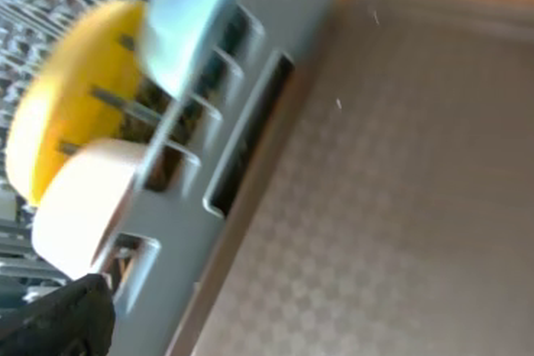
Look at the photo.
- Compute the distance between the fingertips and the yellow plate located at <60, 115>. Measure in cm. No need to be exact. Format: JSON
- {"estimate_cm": 32}
